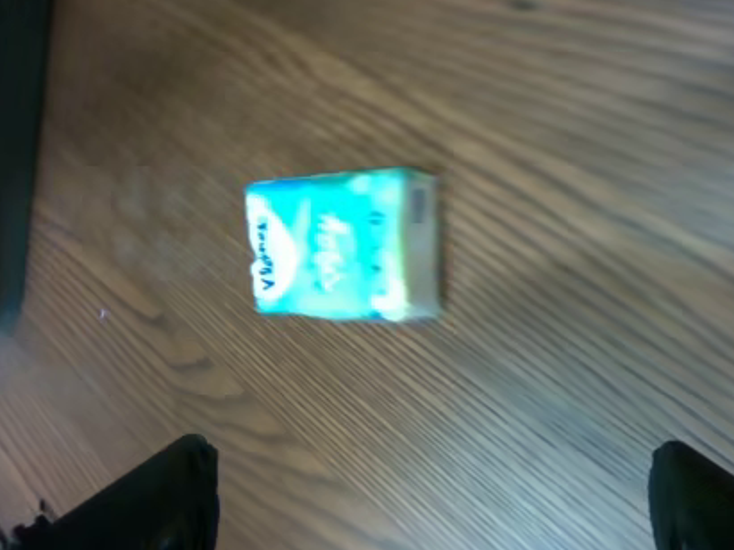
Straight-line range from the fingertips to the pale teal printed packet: 5 inches.
